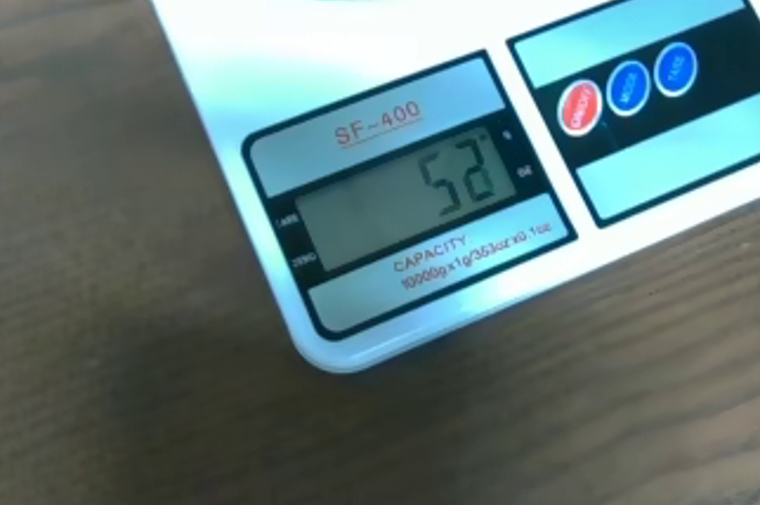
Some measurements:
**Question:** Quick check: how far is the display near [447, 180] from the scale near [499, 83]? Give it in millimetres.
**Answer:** I get 30 millimetres.

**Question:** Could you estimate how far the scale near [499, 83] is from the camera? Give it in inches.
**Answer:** It's 7.8 inches away.

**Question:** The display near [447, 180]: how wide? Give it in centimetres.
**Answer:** roughly 2.0 centimetres

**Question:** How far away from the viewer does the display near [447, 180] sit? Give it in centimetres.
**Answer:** Depth: 19.1 centimetres.

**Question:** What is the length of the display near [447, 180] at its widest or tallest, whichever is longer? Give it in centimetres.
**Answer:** My estimate is 5.1 centimetres.

